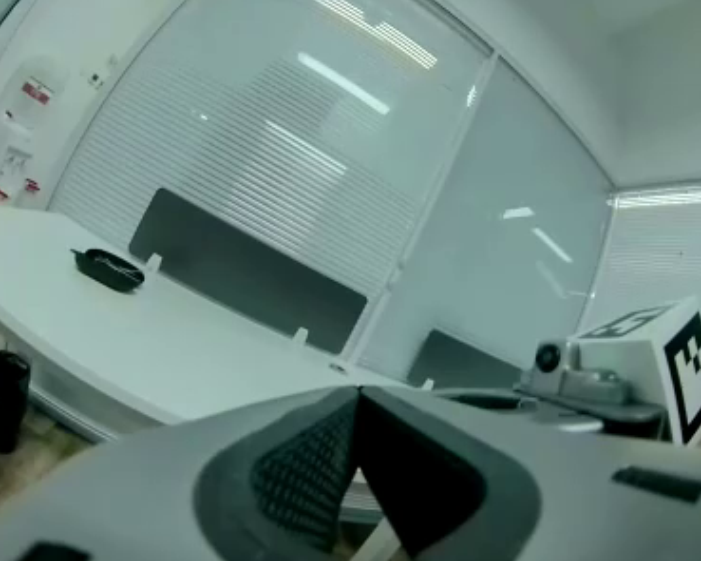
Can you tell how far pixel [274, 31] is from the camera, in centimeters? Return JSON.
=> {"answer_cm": 78.9}
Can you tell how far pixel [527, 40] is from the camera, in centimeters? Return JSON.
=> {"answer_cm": 108.6}
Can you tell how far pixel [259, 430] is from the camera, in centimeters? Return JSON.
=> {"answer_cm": 7.1}
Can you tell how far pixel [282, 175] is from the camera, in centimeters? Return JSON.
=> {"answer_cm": 87.9}
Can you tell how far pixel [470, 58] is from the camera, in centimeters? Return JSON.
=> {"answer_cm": 103.0}
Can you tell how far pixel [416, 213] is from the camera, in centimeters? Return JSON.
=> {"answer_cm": 102.8}
